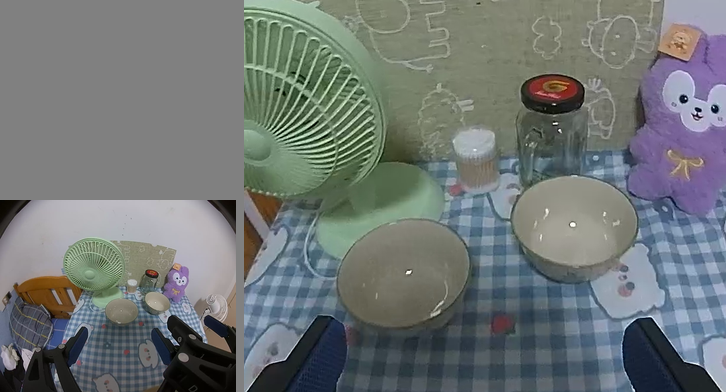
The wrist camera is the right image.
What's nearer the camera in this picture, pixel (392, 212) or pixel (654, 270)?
Pixel (654, 270) is nearer the lens.
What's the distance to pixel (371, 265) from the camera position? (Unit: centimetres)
Its depth is about 39.0 cm.
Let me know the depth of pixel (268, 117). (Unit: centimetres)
The camera is 27.5 cm from pixel (268, 117).
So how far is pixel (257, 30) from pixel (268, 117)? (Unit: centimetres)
Just about 6.8 cm.
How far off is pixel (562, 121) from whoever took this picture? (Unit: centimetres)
It's 43.0 cm away.
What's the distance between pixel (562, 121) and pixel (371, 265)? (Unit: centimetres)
About 24.9 cm apart.
